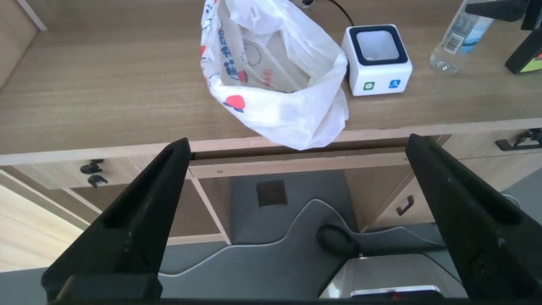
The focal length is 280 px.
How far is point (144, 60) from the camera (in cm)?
54.8
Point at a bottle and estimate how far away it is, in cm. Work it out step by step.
Location: (469, 25)
Opposite edges: (448, 27), (477, 44)
Size in the image = √((477 − 448)² + (44 − 27)²) = 34 px
True size ≈ 5.5 cm
Distance from the camera = focal length × true size / size in the image = 280 × 5.5 / 34 = 45.3 cm
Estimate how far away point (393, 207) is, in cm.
83.1
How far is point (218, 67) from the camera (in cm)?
39.8
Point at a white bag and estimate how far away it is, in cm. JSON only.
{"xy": [273, 59], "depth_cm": 54.6}
